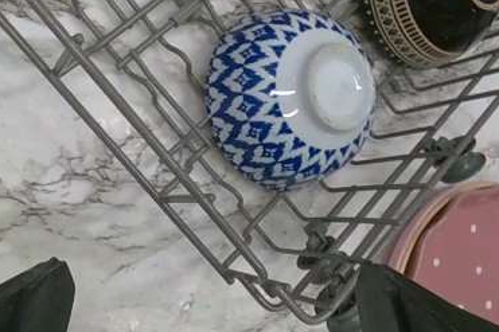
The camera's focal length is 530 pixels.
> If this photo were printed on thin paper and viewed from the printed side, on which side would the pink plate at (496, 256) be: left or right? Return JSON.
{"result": "right"}
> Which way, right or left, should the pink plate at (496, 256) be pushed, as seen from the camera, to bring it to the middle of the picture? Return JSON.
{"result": "left"}
